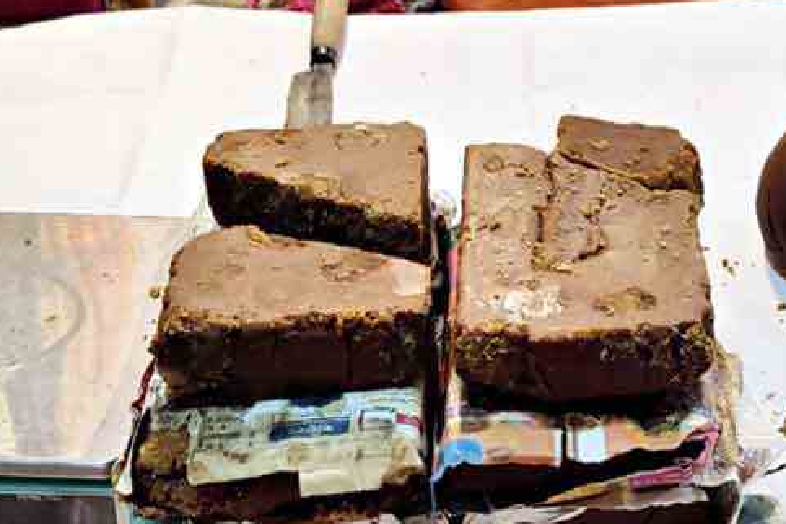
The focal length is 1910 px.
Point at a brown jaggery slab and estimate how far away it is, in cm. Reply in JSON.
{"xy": [288, 318], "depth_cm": 114.3}
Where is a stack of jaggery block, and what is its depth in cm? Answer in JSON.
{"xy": [303, 365], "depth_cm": 116.2}
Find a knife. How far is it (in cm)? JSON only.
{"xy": [321, 59], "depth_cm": 178.7}
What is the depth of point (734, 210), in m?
1.615
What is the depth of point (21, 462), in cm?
117.6
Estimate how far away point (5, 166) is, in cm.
166.5
